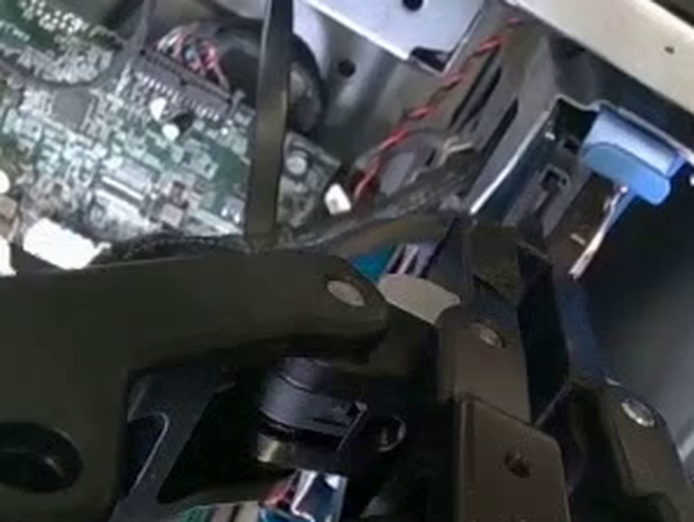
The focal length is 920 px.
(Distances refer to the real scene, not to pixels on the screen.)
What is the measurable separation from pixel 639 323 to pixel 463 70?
3.24 inches

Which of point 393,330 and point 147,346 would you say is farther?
point 393,330

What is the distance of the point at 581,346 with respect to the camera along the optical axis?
0.133 meters

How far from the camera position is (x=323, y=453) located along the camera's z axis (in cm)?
10.8

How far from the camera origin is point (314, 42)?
0.304 metres

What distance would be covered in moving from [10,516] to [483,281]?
82 millimetres

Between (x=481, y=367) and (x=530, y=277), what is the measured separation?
4.4 cm

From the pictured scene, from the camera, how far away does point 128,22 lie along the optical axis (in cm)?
30.6

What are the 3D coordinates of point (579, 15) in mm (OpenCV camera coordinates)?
(34, -36, 134)

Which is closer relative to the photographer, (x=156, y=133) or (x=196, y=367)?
(x=196, y=367)

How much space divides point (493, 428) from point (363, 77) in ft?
0.747

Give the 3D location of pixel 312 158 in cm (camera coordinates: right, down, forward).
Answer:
(-1.0, -3.3, 31.1)

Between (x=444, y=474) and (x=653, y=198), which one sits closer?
(x=444, y=474)

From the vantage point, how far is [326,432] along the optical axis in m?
0.108

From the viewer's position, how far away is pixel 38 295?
0.286 feet

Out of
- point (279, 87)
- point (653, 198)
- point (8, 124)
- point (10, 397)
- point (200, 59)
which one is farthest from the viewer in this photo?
point (8, 124)

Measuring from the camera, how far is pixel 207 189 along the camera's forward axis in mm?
322

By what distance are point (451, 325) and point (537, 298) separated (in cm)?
3.7

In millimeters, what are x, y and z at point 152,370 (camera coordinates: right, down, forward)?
(-17, 10, 86)

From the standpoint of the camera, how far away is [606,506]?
0.340ft

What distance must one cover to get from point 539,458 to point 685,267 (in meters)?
0.158

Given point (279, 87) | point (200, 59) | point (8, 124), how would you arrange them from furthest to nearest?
point (8, 124)
point (200, 59)
point (279, 87)

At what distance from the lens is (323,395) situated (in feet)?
0.347
